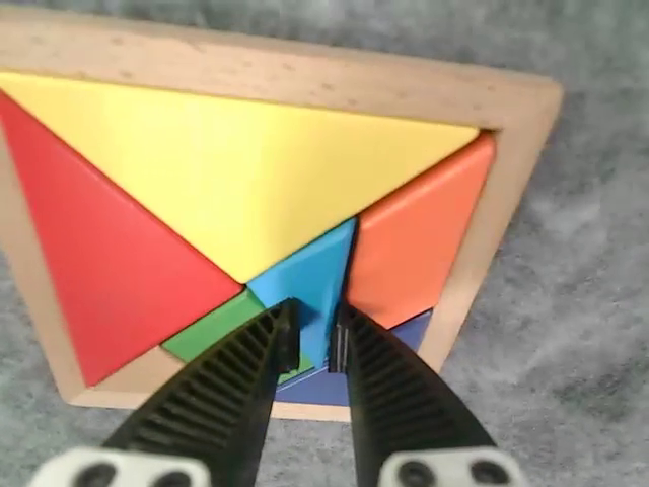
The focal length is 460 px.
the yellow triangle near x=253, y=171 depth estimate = 0.10 m.
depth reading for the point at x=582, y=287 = 0.14 m.
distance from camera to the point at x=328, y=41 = 0.09 m.
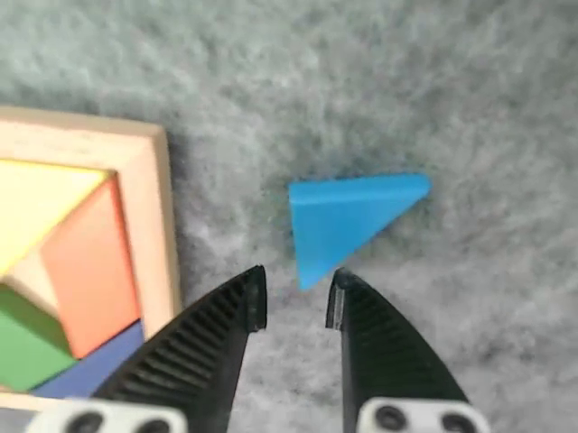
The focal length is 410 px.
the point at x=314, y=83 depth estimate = 0.10 m.
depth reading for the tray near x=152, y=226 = 0.11 m.
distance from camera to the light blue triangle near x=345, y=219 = 0.10 m.
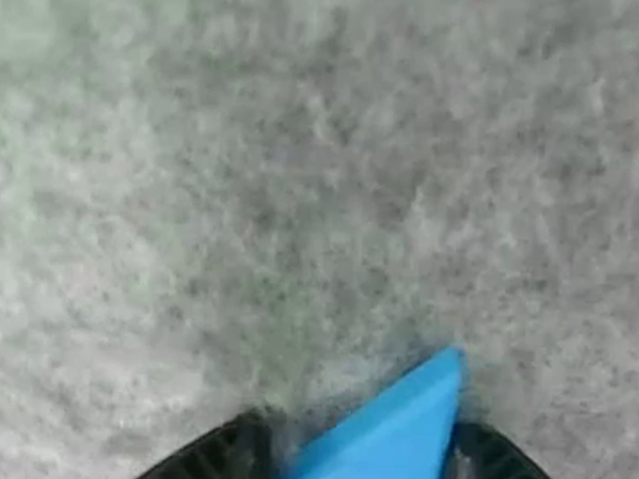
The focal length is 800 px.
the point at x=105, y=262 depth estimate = 0.10 m.
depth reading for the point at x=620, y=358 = 0.10 m.
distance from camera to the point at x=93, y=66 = 0.09 m.
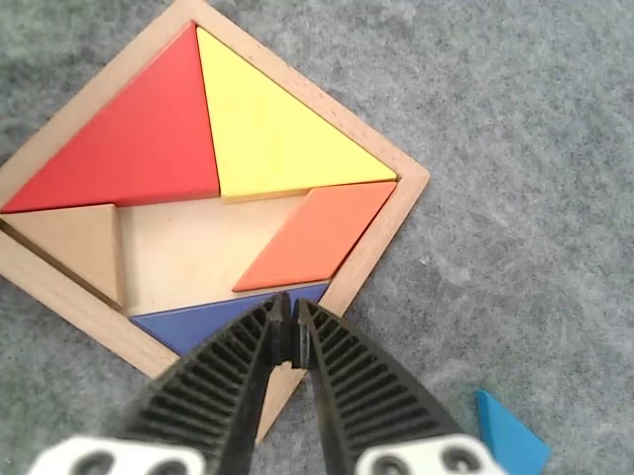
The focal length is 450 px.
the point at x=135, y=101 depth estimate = 0.16 m.
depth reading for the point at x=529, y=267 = 0.19 m.
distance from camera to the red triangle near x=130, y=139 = 0.16 m.
